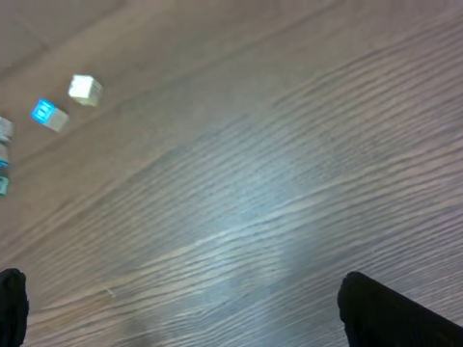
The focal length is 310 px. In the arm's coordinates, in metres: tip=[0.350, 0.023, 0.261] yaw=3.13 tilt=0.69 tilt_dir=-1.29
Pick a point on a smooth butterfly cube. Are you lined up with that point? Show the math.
Smooth butterfly cube: at (48, 115)
Spot straight below the gripper: (246, 255)
Offset right in the image ≈ -0.263 m
Offset up in the image ≈ 0.186 m
Image right, in the arm's axes = (cos(yaw), sin(yaw)) = (cos(3.13), sin(3.13)) = (-1.000, 0.012)
Image up, in the arm's axes = (-sin(yaw), cos(yaw)) = (-0.012, -1.000)
Move = offset right · image right + offset up · image up = -0.263 · (-1.000, 0.012) + 0.186 · (-0.012, -1.000) = (0.261, -0.189) m
New position = tip + move = (0.350, 0.023) + (0.261, -0.189) = (0.611, -0.166) m
Distance to move = √(0.261² + (-0.189)²) = 0.322 m
Lined up (within 0.02 m)? 0.322 ≥ 0.02, so no
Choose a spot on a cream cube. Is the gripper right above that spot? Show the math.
Cream cube: at (84, 91)
Spot straight below the gripper: (246, 255)
Offset right in the image ≈ -0.211 m
Offset up in the image ≈ 0.216 m
Image right, in the arm's axes = (cos(yaw), sin(yaw)) = (cos(3.13), sin(3.13)) = (-1.000, 0.012)
Image up, in the arm's axes = (-sin(yaw), cos(yaw)) = (-0.012, -1.000)
Move = offset right · image right + offset up · image up = -0.211 · (-1.000, 0.012) + 0.216 · (-0.012, -1.000) = (0.208, -0.219) m
New position = tip + move = (0.350, 0.023) + (0.208, -0.219) = (0.558, -0.196) m
Distance to move = √(0.208² + (-0.219)²) = 0.302 m
Lined up (within 0.02 m)? 0.302 ≥ 0.02, so no
